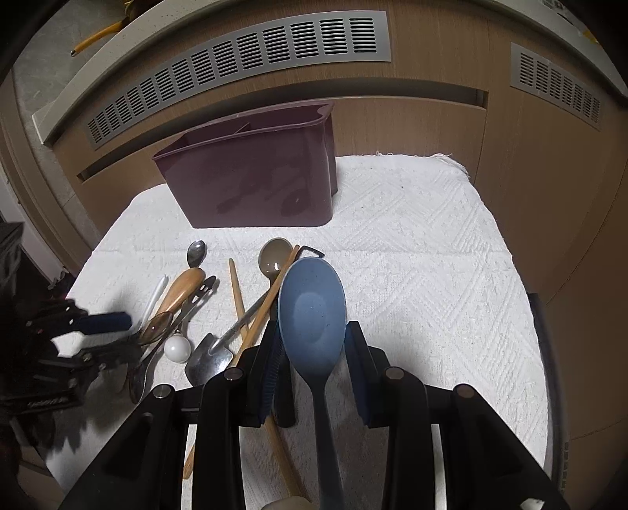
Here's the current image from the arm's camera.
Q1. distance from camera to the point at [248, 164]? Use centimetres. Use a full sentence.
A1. The camera is separated from the point at [248, 164] by 19.3cm.

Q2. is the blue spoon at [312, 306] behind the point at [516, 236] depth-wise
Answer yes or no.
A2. no

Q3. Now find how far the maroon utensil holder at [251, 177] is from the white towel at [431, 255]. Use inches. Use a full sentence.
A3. A string stretched from the white towel at [431, 255] to the maroon utensil holder at [251, 177] would measure 6.8in.

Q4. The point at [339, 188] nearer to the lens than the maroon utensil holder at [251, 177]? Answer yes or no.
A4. no

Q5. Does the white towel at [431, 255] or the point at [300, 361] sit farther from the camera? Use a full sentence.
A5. Of the white towel at [431, 255] and the point at [300, 361], the camera is farther from the white towel at [431, 255].

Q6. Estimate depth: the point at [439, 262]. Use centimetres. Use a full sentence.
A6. Seen from the camera, the point at [439, 262] lies at a depth of 18.4cm.

